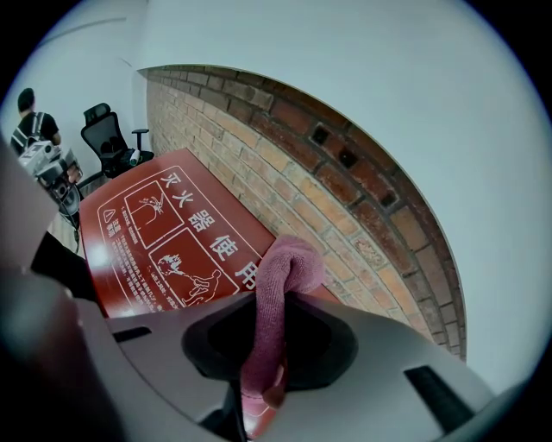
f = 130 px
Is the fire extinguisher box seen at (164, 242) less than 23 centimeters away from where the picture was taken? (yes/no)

yes

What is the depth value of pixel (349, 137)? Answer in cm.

20.7

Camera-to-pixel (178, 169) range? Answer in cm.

15.0

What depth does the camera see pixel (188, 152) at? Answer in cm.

17.3

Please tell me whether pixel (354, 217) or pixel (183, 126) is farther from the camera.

pixel (183, 126)

